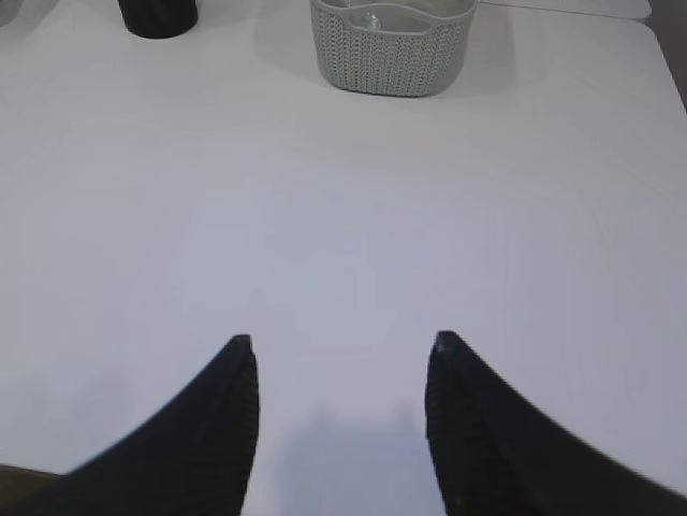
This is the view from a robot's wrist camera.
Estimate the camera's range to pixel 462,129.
approximately 49 centimetres
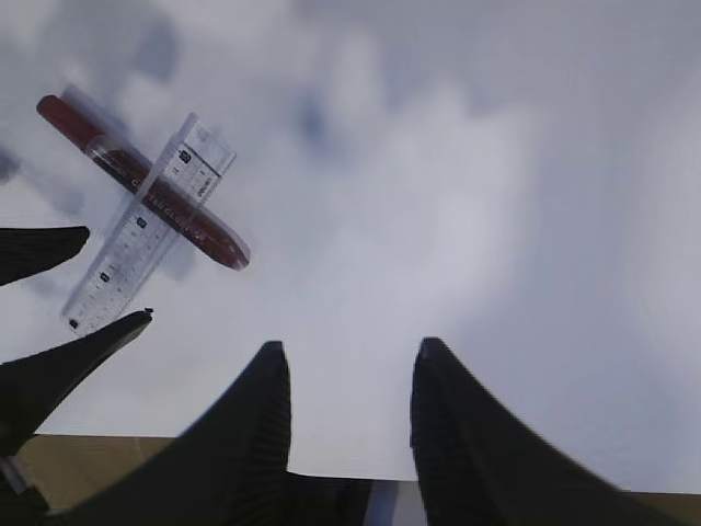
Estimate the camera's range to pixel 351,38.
approximately 23 centimetres
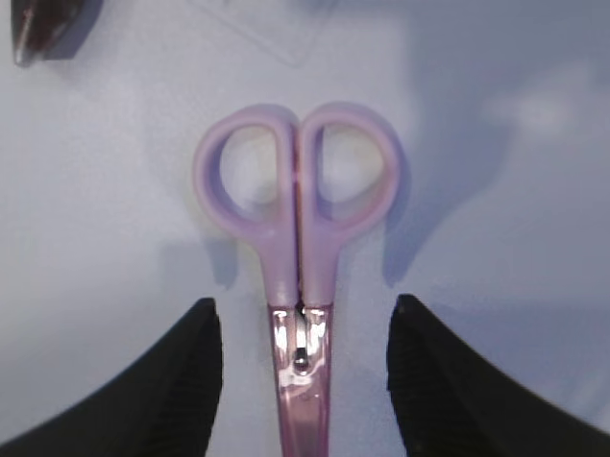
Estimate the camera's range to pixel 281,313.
approximately 13 centimetres
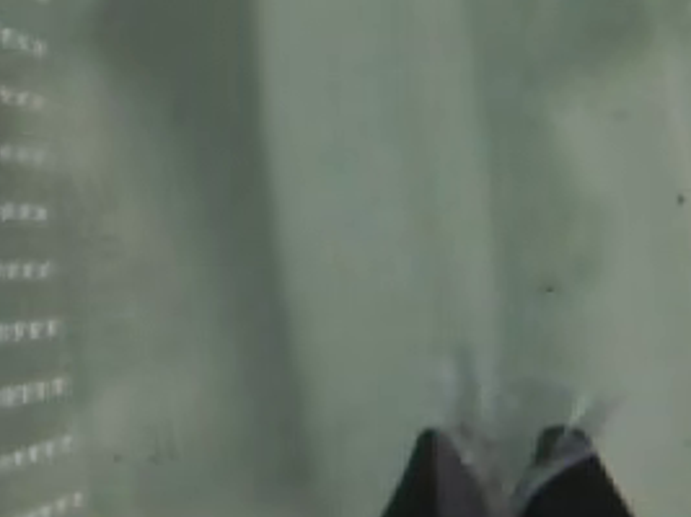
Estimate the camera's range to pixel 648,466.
approximately 25 centimetres
